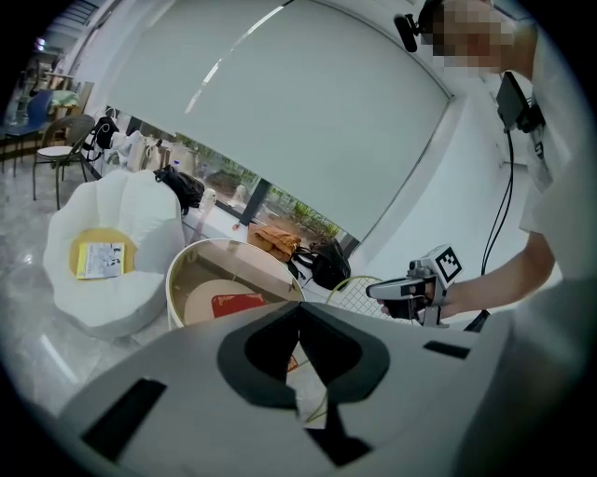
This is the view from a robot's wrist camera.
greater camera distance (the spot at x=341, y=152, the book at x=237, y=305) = the spot at x=341, y=152
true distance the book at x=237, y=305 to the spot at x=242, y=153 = 924 mm
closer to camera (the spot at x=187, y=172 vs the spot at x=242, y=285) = the spot at x=242, y=285
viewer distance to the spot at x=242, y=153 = 845 mm
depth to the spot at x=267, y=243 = 932 mm
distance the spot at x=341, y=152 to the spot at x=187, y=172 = 1463 mm
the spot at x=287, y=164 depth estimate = 885 mm
